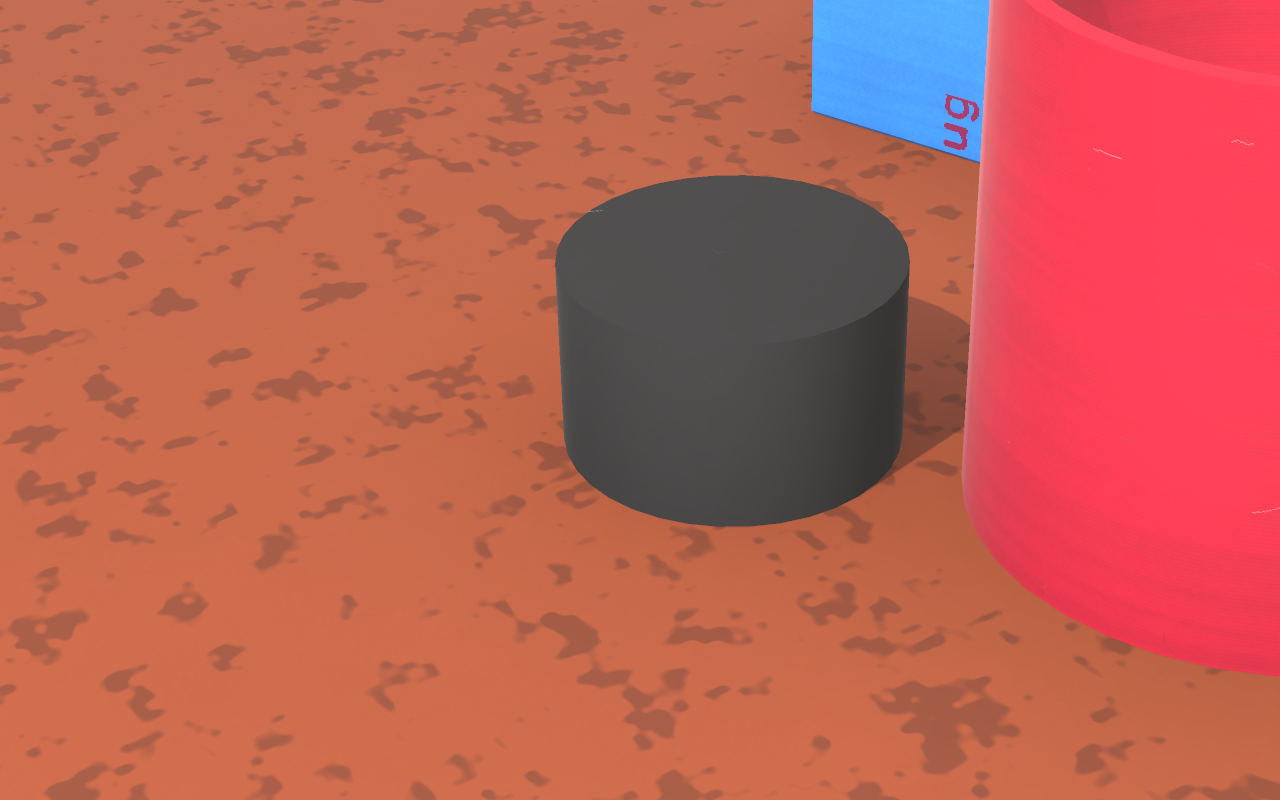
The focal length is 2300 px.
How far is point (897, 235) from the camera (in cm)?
33.1
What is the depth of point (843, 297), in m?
0.316
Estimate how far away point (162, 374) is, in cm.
36.1
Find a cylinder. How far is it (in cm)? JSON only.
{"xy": [732, 348], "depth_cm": 30.6}
